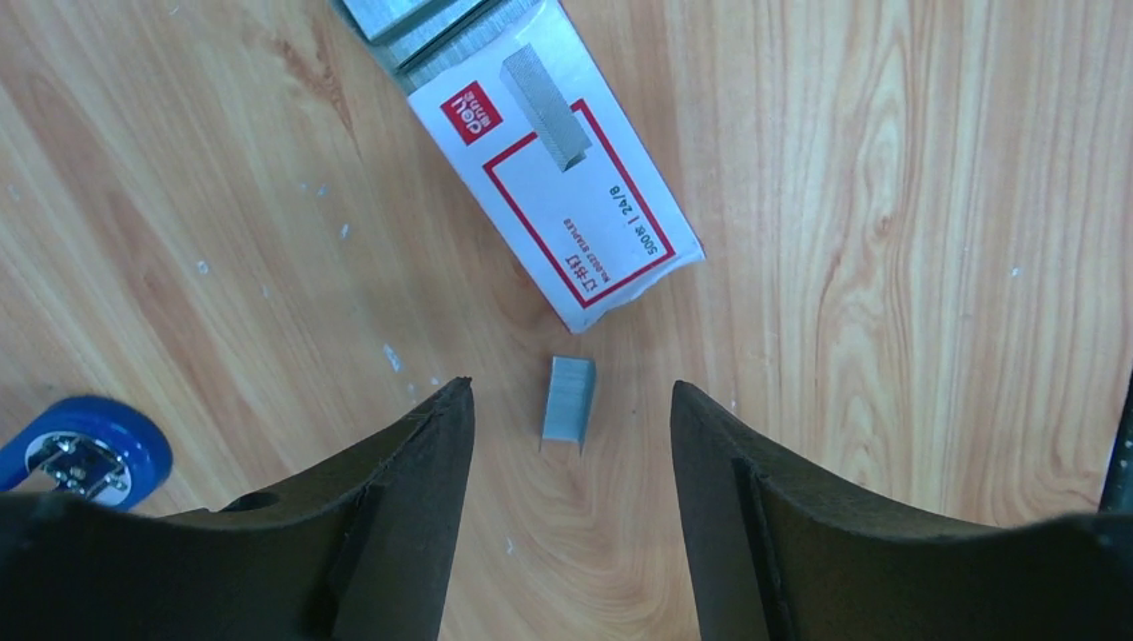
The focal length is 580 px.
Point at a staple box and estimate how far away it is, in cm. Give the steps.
Position in the image: (547, 199)
Edges: (481, 48), (638, 296)
Size in the image = sqrt((638 - 481)**2 + (296 - 48)**2) = 294 px
True size ~ 6.5 cm
Depth = focal length * true size / size in the image = 580 * 6.5 / 294 = 12.8 cm
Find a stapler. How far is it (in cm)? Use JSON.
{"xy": [80, 448], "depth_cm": 16.3}
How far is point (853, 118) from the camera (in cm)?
13.8
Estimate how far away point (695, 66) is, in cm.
13.2
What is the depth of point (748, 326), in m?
0.162
